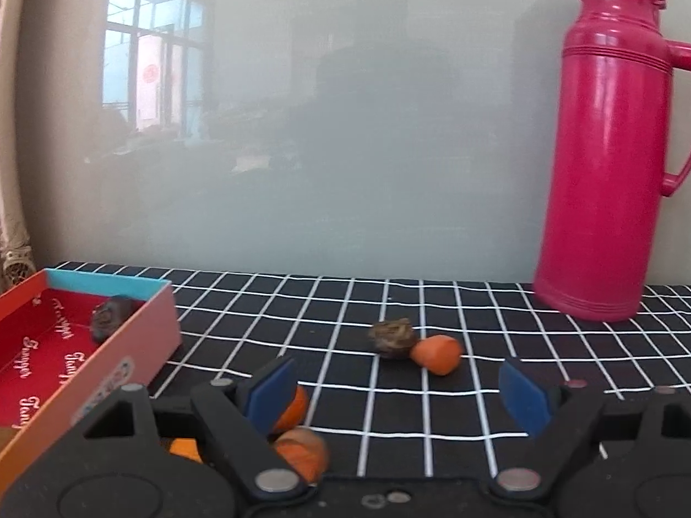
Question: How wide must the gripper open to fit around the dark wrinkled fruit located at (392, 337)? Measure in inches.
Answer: 1.4

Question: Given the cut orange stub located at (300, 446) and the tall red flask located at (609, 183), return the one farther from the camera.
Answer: tall red flask

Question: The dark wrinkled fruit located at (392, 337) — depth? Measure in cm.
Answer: 32.4

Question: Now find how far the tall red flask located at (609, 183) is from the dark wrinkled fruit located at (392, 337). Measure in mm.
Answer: 263

